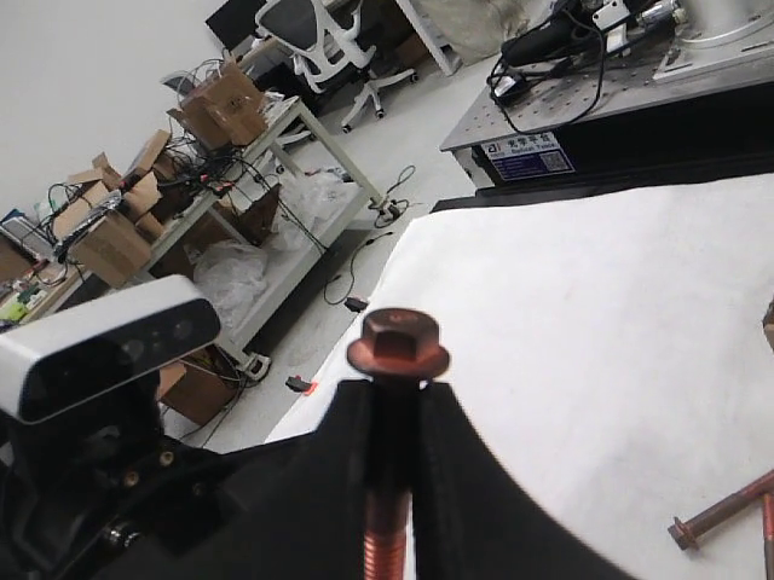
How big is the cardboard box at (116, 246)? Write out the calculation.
Actual size ≈ 18.8 cm
Opposite edges: (92, 271), (134, 229)
Size in the image = √((134 - 92)² + (271 - 229)²) = 59 px
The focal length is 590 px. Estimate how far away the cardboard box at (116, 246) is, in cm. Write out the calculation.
Depth = focal length · actual size / size in the image = 590 · 18.8 / 59 = 188.0 cm
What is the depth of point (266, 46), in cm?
362.7
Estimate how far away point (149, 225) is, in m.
2.125
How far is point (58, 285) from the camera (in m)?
2.306
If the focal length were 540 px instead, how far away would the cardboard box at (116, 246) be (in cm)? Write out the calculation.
Depth = focal length · actual size / size in the image = 540 · 18.8 / 59 = 172.1 cm
